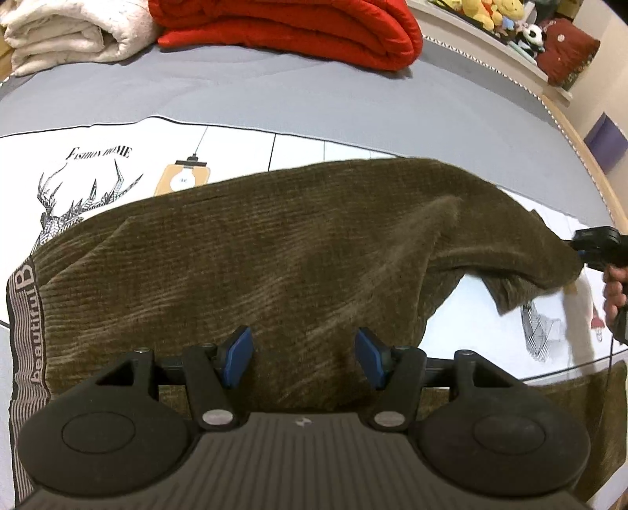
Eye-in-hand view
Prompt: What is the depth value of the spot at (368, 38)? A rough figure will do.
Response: Approximately 0.45 m.

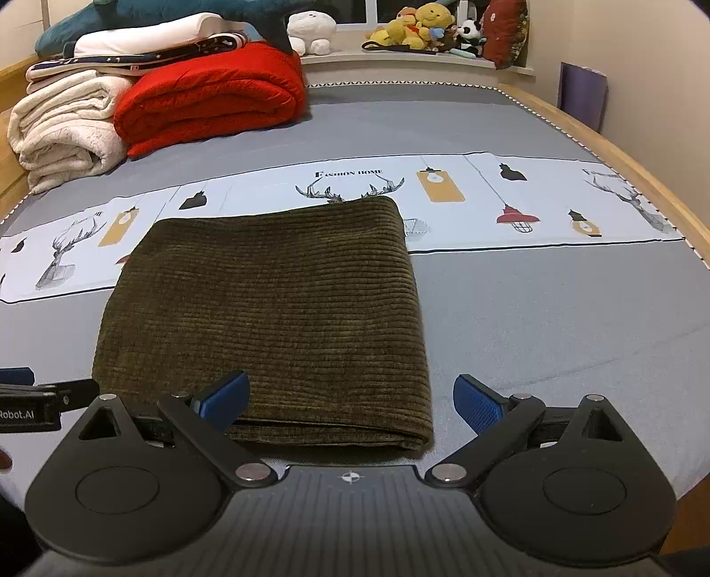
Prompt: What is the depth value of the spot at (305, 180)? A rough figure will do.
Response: Approximately 0.58 m.

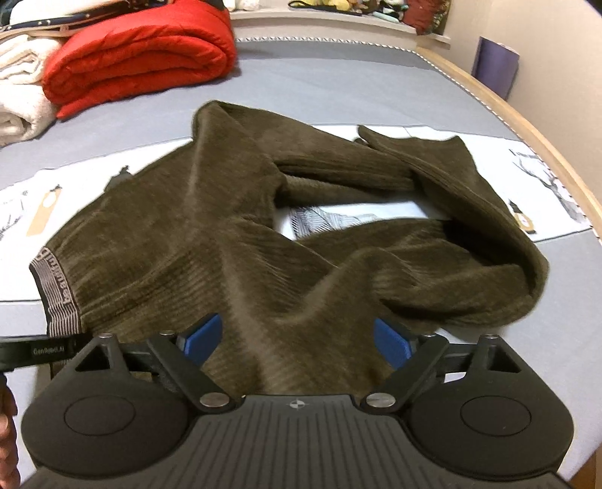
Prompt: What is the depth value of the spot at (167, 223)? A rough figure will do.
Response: Approximately 0.32 m.

